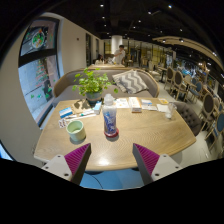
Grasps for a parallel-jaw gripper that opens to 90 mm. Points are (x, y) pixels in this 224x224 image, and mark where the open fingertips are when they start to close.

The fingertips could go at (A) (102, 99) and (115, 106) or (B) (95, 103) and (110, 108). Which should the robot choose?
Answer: A

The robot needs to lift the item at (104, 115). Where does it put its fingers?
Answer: [[103, 98], [118, 104]]

